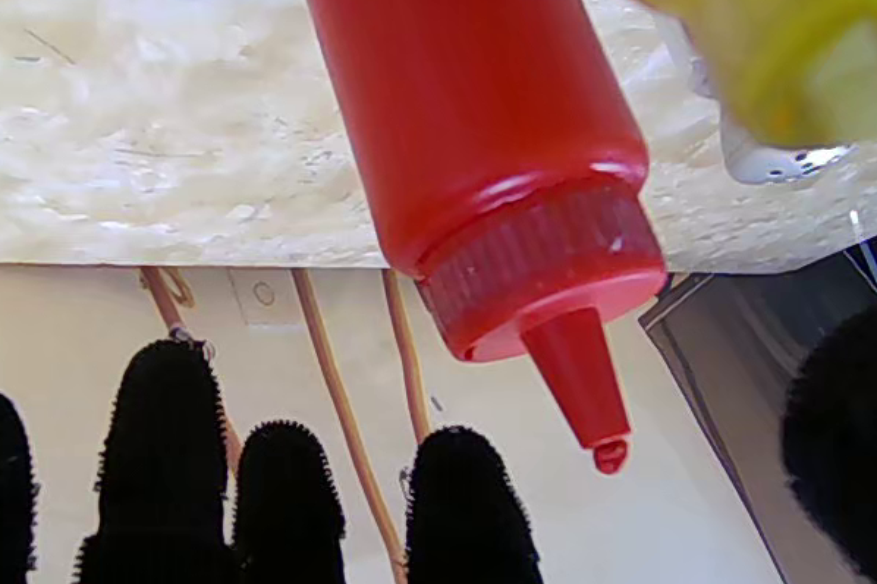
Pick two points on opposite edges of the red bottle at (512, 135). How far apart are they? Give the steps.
True span ≈ 4.3 cm
Edge pixels: (364, 181), (624, 102)
Apparent span = √((624 - 364)² + (181 - 102)²) = 272 px
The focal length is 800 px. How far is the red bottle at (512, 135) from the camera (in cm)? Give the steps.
Distance from the camera = focal length · true span / apparent span = 800 · 4.3 / 272 = 12.6 cm
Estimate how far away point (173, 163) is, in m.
0.319
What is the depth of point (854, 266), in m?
0.903
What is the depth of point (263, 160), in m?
0.335
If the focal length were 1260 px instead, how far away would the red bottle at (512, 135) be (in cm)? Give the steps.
Distance from the camera = focal length · true span / apparent span = 1260 · 4.3 / 272 = 19.9 cm
